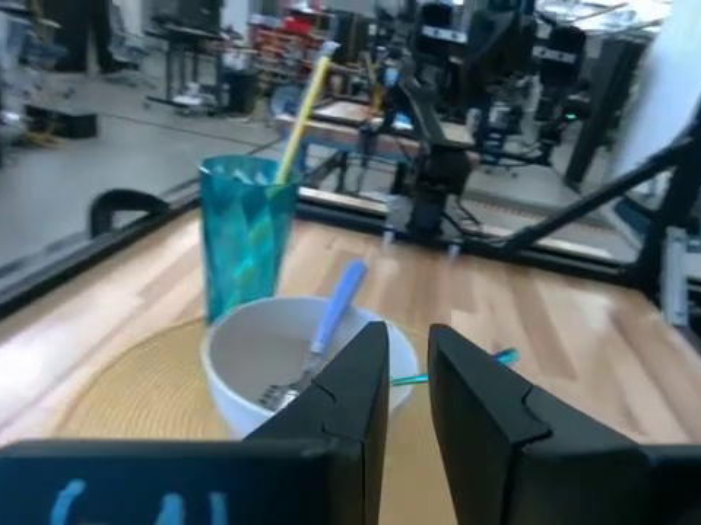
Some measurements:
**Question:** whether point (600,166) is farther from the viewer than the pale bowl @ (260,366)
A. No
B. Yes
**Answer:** B

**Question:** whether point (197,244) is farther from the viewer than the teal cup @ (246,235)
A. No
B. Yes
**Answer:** B

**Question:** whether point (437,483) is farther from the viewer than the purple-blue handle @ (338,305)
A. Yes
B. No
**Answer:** B

